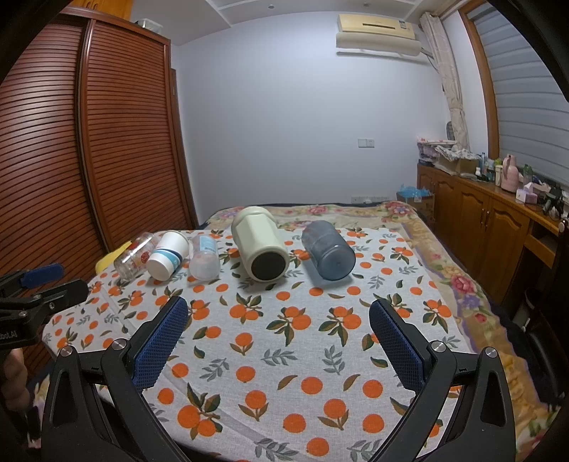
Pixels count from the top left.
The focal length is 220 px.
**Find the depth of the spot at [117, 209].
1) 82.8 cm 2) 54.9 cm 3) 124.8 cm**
1

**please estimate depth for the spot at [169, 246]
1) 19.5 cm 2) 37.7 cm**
2

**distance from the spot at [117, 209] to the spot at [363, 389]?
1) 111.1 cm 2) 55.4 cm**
1

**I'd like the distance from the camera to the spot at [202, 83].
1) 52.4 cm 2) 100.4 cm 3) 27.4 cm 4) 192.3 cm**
4

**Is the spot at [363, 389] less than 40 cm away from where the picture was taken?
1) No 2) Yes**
2

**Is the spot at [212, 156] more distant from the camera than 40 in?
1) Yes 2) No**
1

